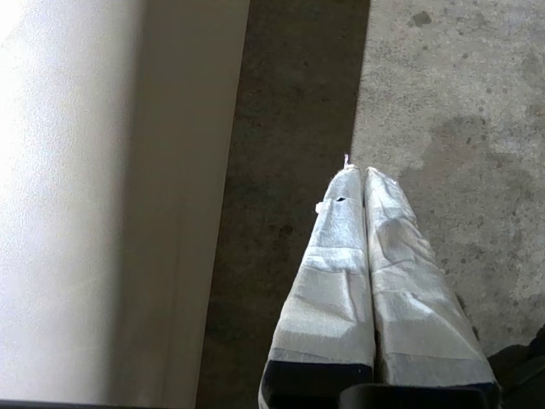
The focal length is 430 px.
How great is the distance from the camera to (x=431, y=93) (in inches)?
21.43

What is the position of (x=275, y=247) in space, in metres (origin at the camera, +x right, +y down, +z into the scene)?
(0.006, 0.058, 0.572)

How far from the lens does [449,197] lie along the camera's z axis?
54.6 centimetres

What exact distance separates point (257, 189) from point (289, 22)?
0.735ft

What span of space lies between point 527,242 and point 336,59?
14.03 inches

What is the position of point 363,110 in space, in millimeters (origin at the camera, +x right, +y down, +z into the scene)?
(122, -125, 554)

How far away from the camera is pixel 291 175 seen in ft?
1.86

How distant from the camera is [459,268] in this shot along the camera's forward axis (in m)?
0.55

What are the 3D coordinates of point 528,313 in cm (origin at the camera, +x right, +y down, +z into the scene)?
(34.9, 14.8, 54.0)

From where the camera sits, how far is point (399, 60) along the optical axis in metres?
0.55

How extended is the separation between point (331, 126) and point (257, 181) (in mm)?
122

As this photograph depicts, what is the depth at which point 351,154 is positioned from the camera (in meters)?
0.56

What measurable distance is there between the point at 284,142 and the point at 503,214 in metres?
0.31

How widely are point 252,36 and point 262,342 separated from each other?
40.9 cm

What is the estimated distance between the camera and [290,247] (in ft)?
1.87

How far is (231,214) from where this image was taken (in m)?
0.58

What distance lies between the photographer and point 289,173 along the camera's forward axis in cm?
56.7

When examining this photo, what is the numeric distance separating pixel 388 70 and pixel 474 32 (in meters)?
0.12
